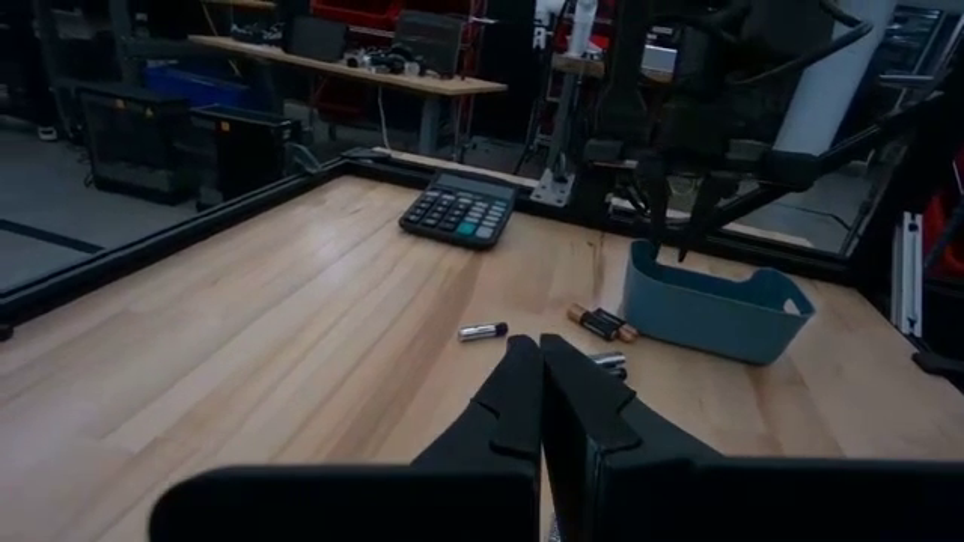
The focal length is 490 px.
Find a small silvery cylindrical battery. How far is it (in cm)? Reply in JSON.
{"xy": [487, 330], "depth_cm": 40.2}
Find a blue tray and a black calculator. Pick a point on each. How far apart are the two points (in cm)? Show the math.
Blue tray: at (701, 310), depth ≈ 41.1 cm
Black calculator: at (460, 211), depth ≈ 60.2 cm
Difference across the image ≈ 23.9 cm
Depth difference = 60.2 - 41.1 = 19.1 cm
Distance = √(difference across the image² + depth difference²) = √(23.9² + 19.1²) = 30.6 cm
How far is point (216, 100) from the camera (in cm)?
297.6
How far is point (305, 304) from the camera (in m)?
0.41
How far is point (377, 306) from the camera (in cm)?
42.5
